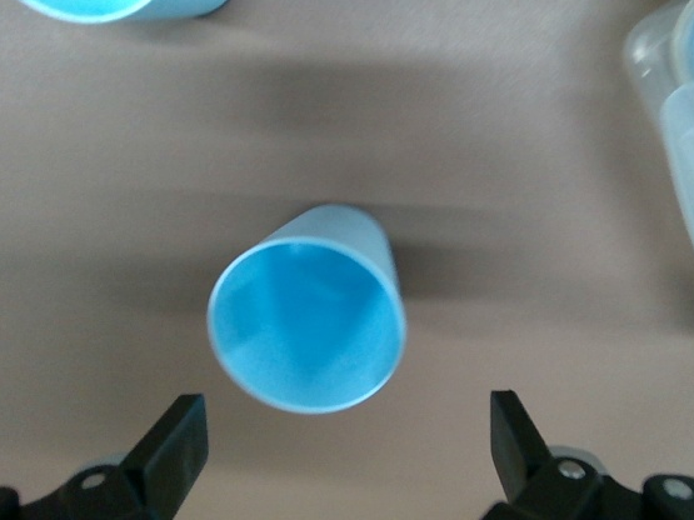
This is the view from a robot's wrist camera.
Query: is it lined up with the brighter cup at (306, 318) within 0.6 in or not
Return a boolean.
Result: false
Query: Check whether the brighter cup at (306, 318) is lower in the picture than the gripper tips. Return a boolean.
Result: false
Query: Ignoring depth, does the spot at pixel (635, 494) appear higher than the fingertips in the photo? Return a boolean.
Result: false
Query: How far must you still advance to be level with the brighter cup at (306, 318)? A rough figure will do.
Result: 9 cm
